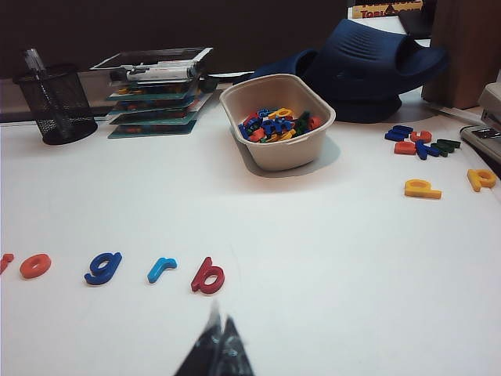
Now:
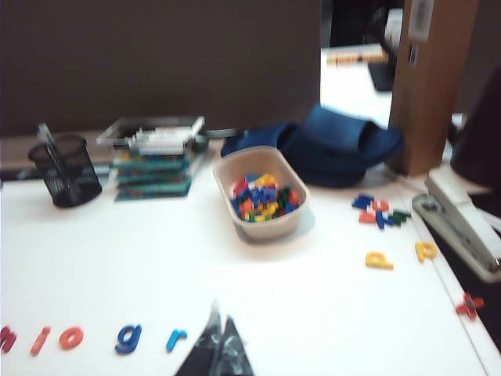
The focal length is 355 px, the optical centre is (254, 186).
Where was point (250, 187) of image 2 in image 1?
[263, 119]
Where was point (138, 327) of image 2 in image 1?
[117, 255]
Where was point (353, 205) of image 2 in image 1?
[386, 137]
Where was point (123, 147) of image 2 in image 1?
[120, 79]
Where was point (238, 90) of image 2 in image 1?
[252, 19]
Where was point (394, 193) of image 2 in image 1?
[438, 125]
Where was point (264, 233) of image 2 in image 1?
[278, 159]
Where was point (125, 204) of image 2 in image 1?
[121, 140]
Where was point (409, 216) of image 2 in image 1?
[457, 146]
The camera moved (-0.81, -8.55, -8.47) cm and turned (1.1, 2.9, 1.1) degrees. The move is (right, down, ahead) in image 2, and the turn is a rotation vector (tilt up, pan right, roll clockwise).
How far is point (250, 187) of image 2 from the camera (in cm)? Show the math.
Same point in image 1: (263, 119)
Lens distortion: small
With the camera's turn undone = (263, 119) rotated by (-1.1, -2.9, -1.1) degrees = (244, 126)
Shift in y = 126 - 187 = -61 px
Pixels from centre = 126 - 186 = -60 px
Depth = (focal length × move down - pixels from centre × move ahead) / shift = (355 × (-8.55) - (-60) × (-8.47)) / (-61) = (-3035.25 - 508.2) / (-61) = -3543.45 / (-61) = 58.1 cm
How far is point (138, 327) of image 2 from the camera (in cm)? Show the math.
Same point in image 1: (117, 255)
Lens distortion: small
With the camera's turn undone = (117, 255) rotated by (-1.1, -2.9, -1.1) degrees = (97, 267)
Shift in y = 267 - 327 = -60 px
Pixels from centre = 267 - 186 = 81 px
Depth = (focal length × move down - pixels from centre × move ahead) / shift = (355 × (-8.55) - 81 × (-8.47)) / (-60) = (-3035.25 - (-686.07)) / (-60) = -2349.18 / (-60) = 39.2 cm
